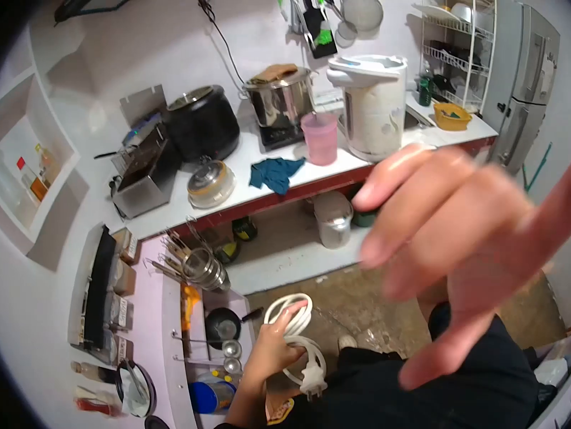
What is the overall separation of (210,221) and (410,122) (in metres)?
1.020

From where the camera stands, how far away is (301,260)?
1.486 meters

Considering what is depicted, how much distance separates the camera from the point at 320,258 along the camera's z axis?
1.454 meters

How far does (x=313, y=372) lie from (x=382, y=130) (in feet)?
2.267

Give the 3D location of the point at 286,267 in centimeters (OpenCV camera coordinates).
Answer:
(0.6, 36.1, 148.1)

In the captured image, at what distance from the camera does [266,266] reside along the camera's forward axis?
5.021 feet

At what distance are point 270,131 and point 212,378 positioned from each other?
1.261m

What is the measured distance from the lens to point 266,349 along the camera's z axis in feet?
0.963

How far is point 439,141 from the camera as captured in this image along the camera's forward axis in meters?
0.728

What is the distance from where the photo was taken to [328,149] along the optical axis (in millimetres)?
681

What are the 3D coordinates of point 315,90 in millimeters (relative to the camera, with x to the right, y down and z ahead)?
(168, -735, 1149)

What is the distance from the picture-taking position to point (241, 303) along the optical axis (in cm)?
134.0

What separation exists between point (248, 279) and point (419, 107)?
1.514 metres

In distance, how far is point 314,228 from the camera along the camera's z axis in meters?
1.494

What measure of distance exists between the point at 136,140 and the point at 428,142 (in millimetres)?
1265

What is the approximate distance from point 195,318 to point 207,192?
64.8 cm

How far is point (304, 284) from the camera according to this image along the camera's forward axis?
1.440m

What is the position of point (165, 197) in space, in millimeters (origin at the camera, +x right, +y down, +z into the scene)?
(-533, -71, 871)
